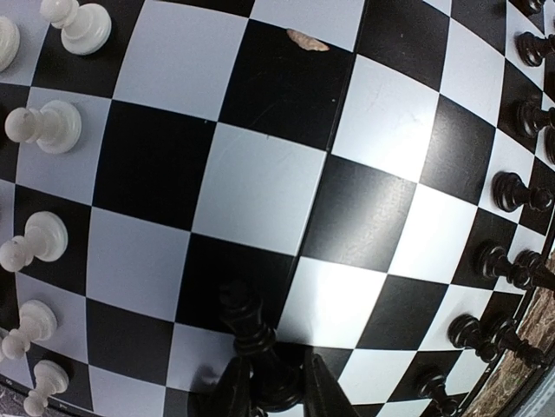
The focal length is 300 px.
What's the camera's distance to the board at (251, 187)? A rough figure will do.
roughly 8 centimeters
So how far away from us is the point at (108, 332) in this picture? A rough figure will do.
roughly 9 centimeters
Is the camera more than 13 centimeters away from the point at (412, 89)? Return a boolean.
false
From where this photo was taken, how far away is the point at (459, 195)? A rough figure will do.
roughly 9 centimeters
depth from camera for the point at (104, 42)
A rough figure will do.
roughly 7 centimeters
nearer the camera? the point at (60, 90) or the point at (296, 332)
the point at (60, 90)
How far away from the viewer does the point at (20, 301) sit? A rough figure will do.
roughly 8 centimeters
